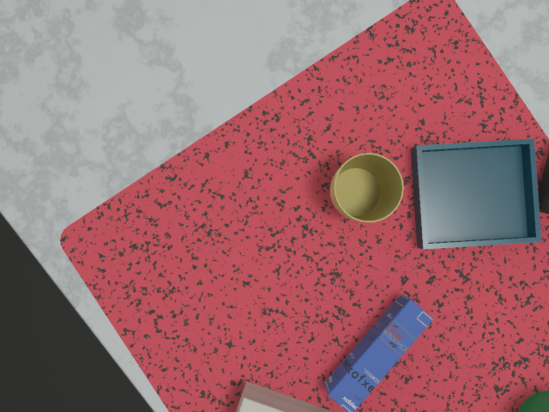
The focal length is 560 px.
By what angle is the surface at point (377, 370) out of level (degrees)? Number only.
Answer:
0
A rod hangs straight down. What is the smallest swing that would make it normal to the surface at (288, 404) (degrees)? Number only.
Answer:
90
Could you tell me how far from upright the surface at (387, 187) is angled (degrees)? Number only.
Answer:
5
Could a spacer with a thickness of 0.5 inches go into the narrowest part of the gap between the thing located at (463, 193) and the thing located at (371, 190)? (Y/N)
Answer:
Y
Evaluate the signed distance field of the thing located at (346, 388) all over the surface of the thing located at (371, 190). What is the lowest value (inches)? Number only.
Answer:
3.0
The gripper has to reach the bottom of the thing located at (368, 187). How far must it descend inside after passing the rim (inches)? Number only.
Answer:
2.8
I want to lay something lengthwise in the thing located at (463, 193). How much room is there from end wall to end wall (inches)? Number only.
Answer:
3.8
